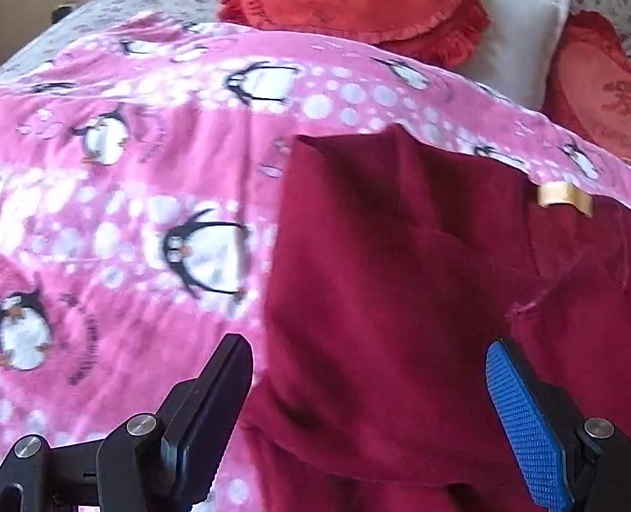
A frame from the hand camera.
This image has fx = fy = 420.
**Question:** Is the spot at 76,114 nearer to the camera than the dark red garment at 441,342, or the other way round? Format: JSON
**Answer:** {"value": "dark red garment at 441,342"}

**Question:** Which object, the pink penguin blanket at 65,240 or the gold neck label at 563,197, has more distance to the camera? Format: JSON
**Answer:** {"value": "gold neck label"}

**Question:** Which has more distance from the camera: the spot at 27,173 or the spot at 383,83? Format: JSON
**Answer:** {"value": "spot at 383,83"}

